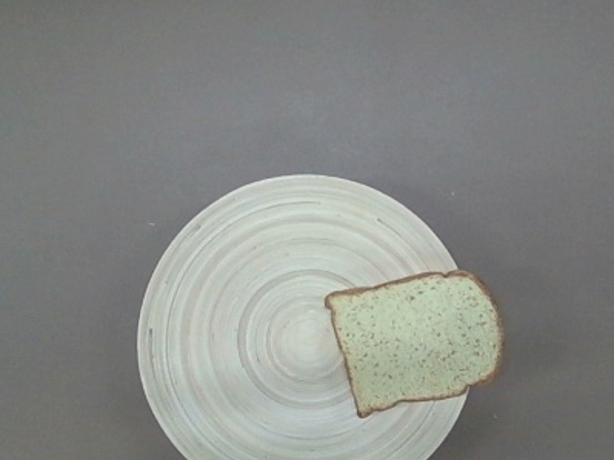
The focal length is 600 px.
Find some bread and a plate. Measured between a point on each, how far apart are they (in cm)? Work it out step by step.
Bread: pixel (422, 340), depth ≈ 51.3 cm
Plate: pixel (246, 354), depth ≈ 55.2 cm
Gap across the image ≈ 15.7 cm
Depth gap = 55.2 - 51.3 = 3.9 cm
Straight-line distance = √(gap across the image² + depth gap²) = √(15.7² + 3.9²) = 16.2 cm
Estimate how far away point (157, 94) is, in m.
0.543
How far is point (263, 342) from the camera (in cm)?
55.2
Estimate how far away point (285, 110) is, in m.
0.544
